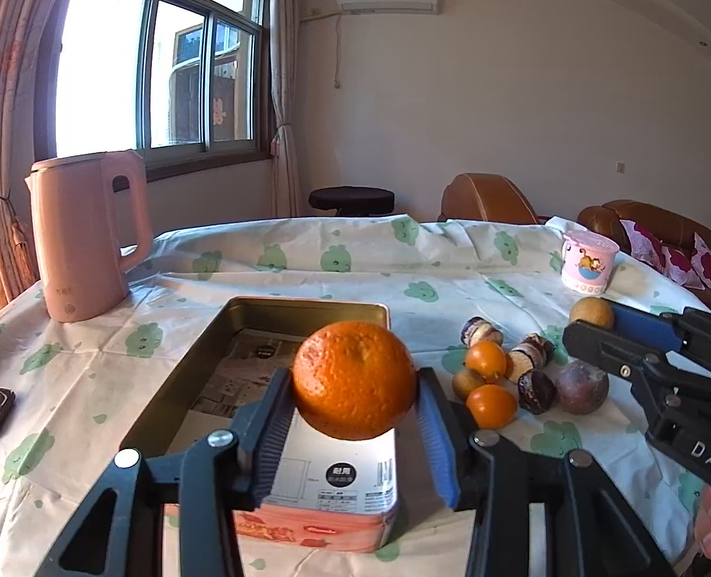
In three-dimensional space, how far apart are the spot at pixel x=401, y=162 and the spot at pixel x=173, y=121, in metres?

1.7 m.

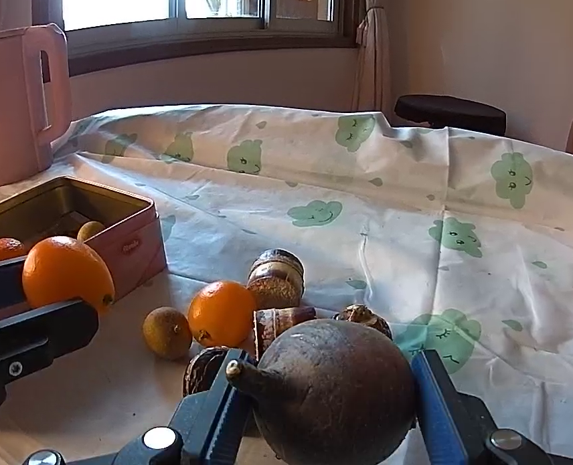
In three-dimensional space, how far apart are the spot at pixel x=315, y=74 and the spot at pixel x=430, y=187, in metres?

1.8 m.

